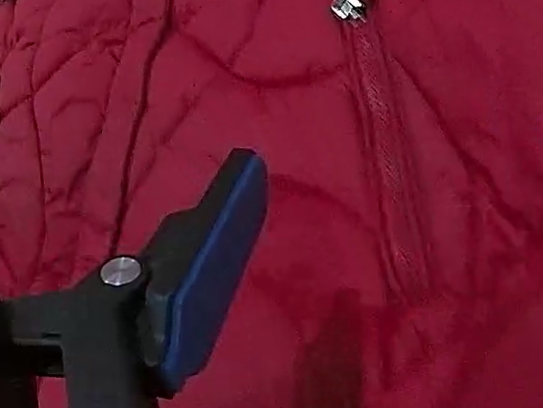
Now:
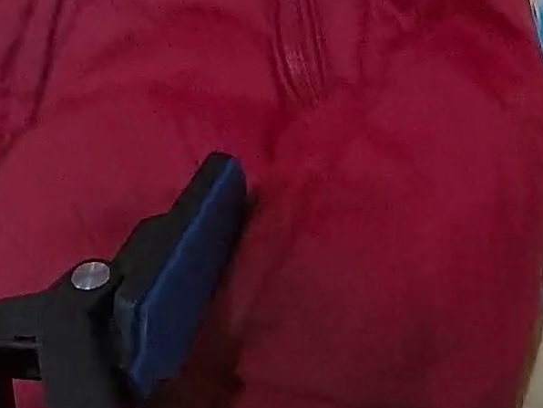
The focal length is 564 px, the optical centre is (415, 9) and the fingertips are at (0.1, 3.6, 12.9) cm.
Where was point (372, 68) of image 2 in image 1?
[483, 282]
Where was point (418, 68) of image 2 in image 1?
[529, 289]
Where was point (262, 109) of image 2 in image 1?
[372, 312]
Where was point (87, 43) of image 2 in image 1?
[167, 188]
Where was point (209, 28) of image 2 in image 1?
[306, 207]
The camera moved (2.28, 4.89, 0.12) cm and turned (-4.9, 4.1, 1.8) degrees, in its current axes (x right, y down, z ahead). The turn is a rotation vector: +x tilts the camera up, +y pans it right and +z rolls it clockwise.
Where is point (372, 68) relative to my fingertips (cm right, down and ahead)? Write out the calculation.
In image 1: (483, 282)
Lens distortion: too large to triangulate
Depth ≈ 15.2 cm
Right of the camera = (x − centre x) × depth ÷ focal length = (372 − 415) × 15.2 ÷ 564 = -1.2 cm
Down from the camera = (y − centre y) × depth ÷ focal length = (68 − 9) × 15.2 ÷ 564 = 1.6 cm
From the fingertips = (right, down, depth) − fingertips = (-1.2, 1.6, 15.2) − (0.1, 3.6, 12.9) = (-1.3, -2.0, 2.3) cm
Between the fingers? no
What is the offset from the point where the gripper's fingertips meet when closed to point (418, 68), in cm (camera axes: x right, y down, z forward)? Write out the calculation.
In image 1: (529, 289)
Lens distortion: too large to triangulate
Depth ≈ 13.6 cm
Right of the camera = (x − centre x) × depth ÷ focal length = (418 − 415) × 13.6 ÷ 564 = 0.1 cm
Down from the camera = (y − centre y) × depth ÷ focal length = (68 − 9) × 13.6 ÷ 564 = 1.4 cm
From the fingertips = (right, down, depth) − fingertips = (0.1, 1.4, 13.6) − (0.1, 3.6, 12.9) = (0.0, -2.2, 0.7) cm
Between the fingers? no
